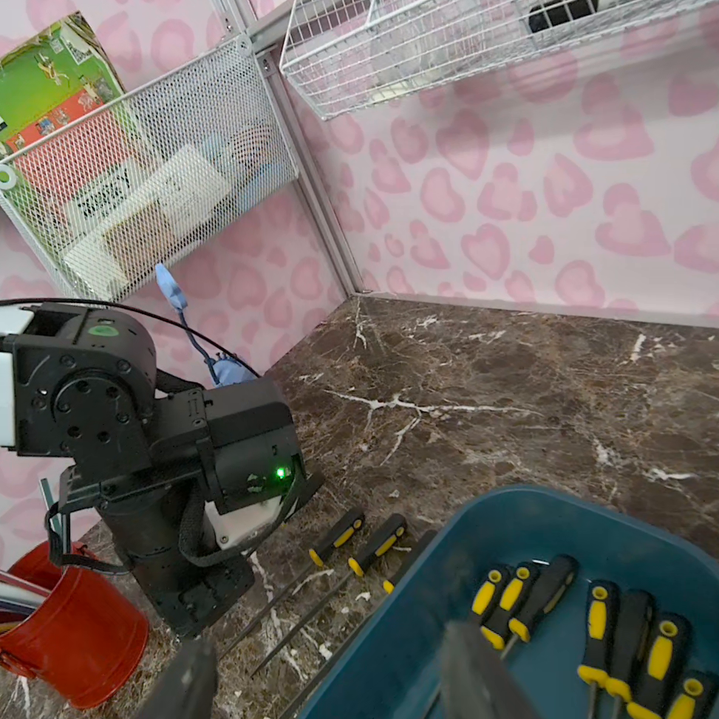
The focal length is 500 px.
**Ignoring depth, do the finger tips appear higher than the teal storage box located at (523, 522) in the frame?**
No.

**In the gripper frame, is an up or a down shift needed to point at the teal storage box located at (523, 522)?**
Down.

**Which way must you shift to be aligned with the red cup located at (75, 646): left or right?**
Left.

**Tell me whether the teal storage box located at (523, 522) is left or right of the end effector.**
Right.

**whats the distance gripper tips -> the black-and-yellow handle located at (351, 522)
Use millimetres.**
373 millimetres.

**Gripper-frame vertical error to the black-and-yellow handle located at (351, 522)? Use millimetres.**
224 millimetres down.

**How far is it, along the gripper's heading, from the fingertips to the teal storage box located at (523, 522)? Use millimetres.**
217 millimetres.

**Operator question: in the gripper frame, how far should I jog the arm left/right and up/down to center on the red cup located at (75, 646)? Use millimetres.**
212 millimetres left and 291 millimetres down.

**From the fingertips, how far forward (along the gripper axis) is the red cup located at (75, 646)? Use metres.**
0.225 metres.

